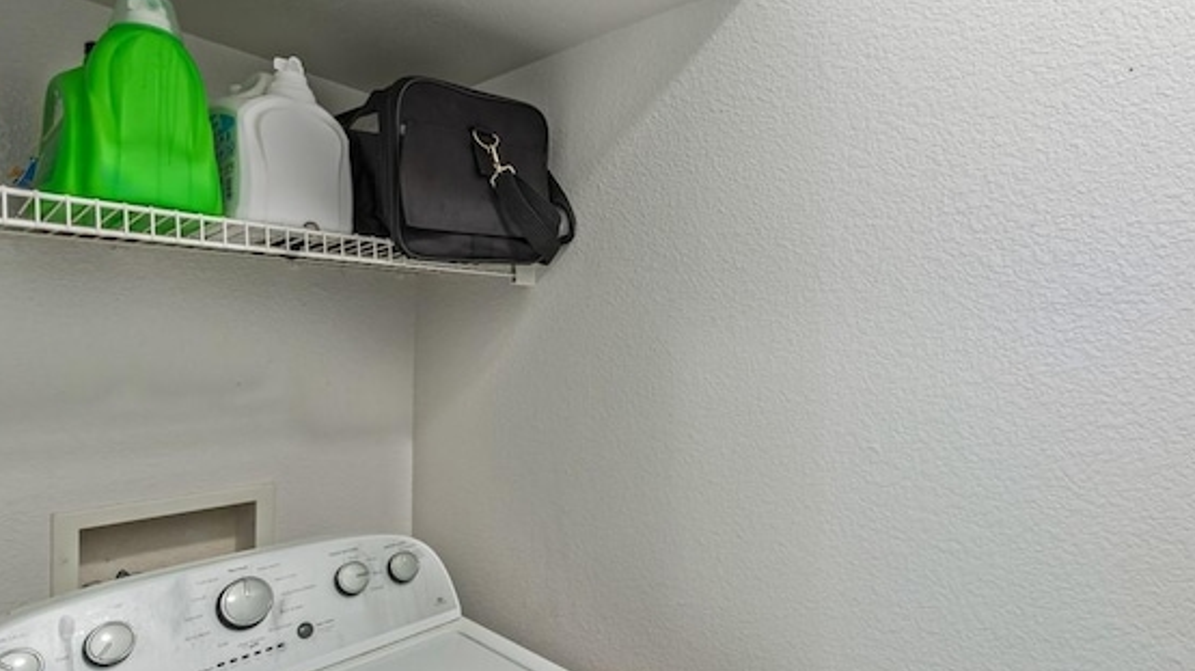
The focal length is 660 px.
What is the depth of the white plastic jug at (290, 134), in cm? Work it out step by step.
Endpoints: (281, 56), (281, 226)
Actual size ≈ 26.6 cm
Size in the image = 226 − 56 = 170 px
Depth = focal length × actual size ÷ size in the image = 660 × 26.6 ÷ 170 = 103.3 cm
